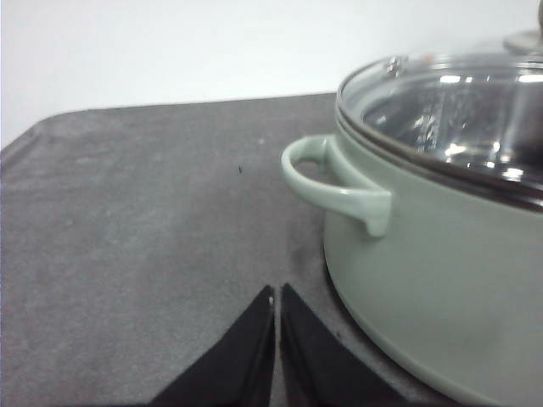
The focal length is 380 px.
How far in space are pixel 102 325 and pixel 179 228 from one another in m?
0.120

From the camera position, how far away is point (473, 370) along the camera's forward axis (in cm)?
18.1

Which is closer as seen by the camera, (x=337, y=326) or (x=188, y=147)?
(x=337, y=326)

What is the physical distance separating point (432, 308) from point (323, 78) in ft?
1.969

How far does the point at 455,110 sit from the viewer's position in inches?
12.80

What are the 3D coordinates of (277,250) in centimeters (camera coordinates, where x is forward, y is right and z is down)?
(34.2, -0.4, 4.2)

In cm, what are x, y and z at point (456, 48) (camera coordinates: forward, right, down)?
(70.9, 31.7, -28.2)

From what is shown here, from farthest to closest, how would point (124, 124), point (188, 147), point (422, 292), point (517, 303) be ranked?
point (124, 124), point (188, 147), point (422, 292), point (517, 303)

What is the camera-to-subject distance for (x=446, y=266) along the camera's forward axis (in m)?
0.166

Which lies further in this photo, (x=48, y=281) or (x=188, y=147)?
(x=188, y=147)

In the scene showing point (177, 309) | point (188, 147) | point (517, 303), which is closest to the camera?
point (517, 303)

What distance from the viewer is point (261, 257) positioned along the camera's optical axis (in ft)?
1.100

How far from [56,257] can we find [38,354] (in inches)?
4.34

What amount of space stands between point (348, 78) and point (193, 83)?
494mm

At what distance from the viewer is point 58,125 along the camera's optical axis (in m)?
0.652

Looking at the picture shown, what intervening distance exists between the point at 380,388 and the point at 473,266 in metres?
0.103

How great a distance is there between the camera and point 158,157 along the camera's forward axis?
52.3 cm

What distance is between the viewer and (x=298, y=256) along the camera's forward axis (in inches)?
13.15

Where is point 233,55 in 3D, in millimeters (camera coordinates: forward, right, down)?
(674, -85, -257)

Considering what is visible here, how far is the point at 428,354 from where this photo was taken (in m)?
0.198

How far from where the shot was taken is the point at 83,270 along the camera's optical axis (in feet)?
1.086

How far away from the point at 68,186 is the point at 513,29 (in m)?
0.775

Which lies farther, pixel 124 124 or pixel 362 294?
pixel 124 124
